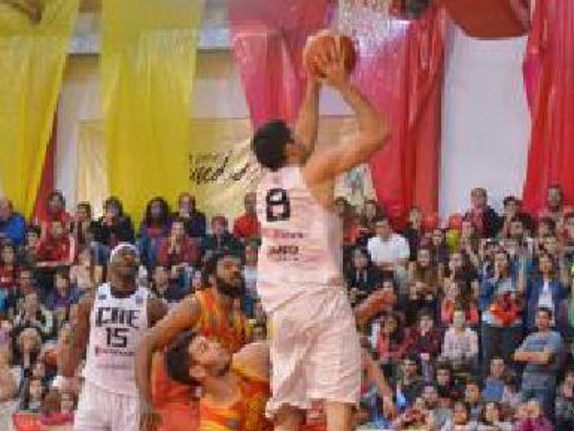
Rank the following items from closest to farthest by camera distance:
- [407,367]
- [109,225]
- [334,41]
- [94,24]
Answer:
1. [334,41]
2. [407,367]
3. [109,225]
4. [94,24]

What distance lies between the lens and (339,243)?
7837 millimetres

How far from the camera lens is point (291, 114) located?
950 inches

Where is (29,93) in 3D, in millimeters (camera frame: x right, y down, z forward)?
(-4185, -1980, 25882)

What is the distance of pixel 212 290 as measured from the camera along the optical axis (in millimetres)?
9125

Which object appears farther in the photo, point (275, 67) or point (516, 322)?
point (275, 67)

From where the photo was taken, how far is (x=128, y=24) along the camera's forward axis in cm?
2530

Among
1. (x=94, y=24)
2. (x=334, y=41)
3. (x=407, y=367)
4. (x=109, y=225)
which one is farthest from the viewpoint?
(x=94, y=24)

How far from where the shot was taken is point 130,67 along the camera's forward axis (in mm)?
25175

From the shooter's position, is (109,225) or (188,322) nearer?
(188,322)

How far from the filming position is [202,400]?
8.95 metres

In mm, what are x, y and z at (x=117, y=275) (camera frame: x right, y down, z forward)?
(-1140, 401, 10634)

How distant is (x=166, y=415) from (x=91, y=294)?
1.66m

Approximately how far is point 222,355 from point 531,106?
1532 cm

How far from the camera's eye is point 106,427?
1136 centimetres

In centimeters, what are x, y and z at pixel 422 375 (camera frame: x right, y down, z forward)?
(150, 176, 1740)

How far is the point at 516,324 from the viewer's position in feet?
57.0

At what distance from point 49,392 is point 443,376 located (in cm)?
440

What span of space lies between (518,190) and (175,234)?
565 cm

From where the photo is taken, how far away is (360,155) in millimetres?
7494

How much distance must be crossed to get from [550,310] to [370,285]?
2.60 m

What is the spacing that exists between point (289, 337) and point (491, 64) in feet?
55.2
